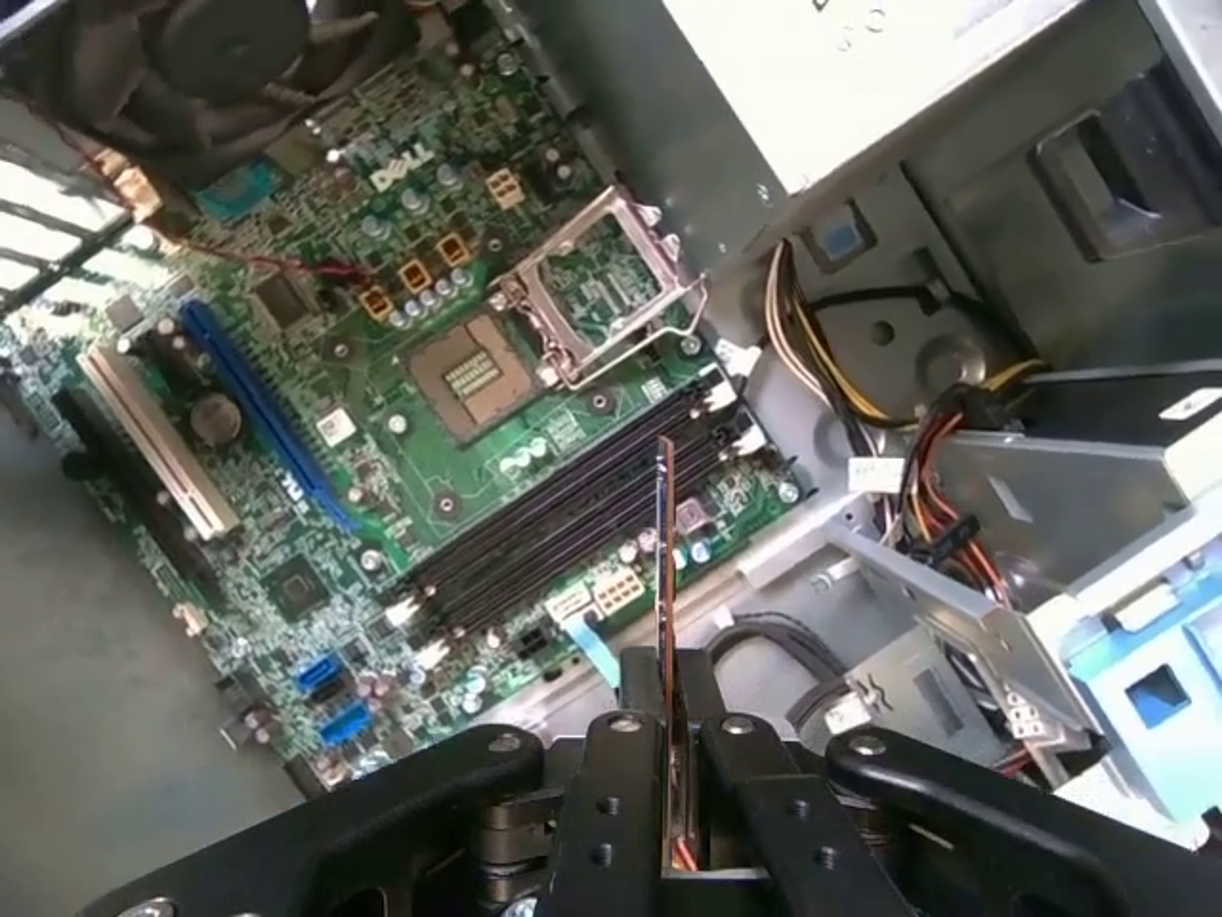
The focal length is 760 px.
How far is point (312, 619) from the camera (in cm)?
30.9
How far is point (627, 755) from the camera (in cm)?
10.9
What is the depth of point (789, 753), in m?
0.115
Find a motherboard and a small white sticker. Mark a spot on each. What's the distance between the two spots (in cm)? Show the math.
Motherboard: at (375, 472), depth ≈ 30.5 cm
Small white sticker: at (871, 472), depth ≈ 28.3 cm
Difference across the image ≈ 19.3 cm
Depth difference = 30.5 − 28.3 = 2.2 cm
Distance = √(difference across the image² + depth difference²) = √(19.3² + 2.2²) = 19.4 cm
